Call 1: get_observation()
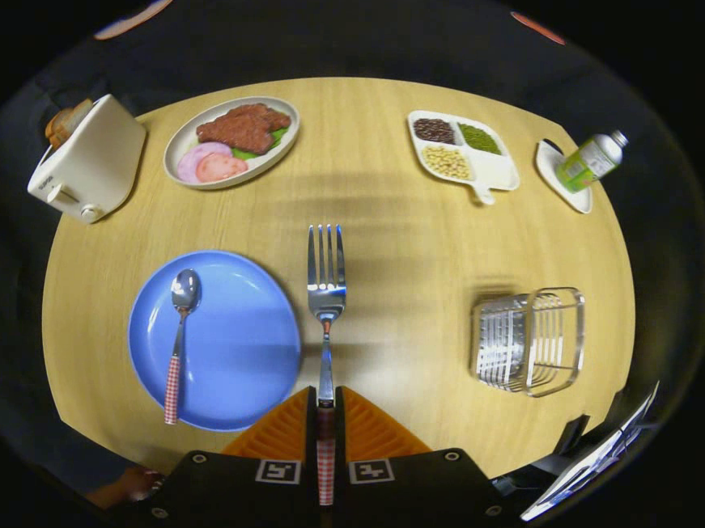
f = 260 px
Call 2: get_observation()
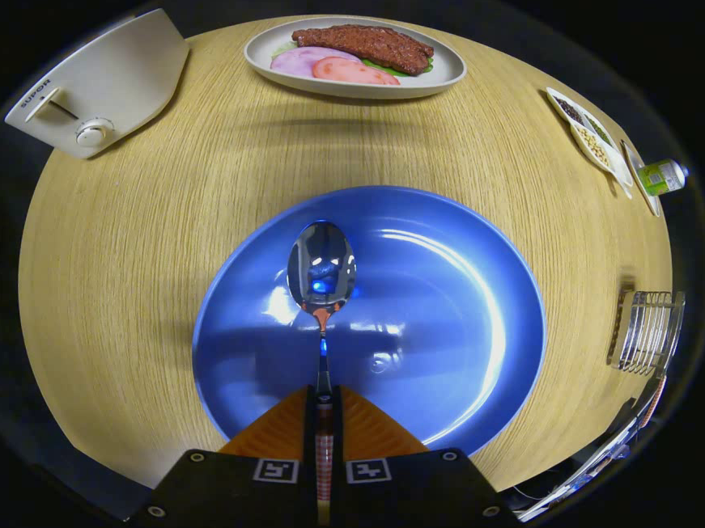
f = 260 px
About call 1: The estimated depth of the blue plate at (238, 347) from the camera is 23.4 centimeters.
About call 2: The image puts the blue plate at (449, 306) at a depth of 14.8 centimeters.
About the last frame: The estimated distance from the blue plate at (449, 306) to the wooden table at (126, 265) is 22.5 centimeters.
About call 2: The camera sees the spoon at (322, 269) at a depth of 13.3 centimeters.
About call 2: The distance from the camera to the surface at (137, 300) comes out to 14.2 centimeters.
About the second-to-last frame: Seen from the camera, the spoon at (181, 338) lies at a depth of 22.7 centimeters.
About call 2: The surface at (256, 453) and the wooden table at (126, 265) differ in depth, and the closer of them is the surface at (256, 453).
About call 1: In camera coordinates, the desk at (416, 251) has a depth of 27.9 centimeters.
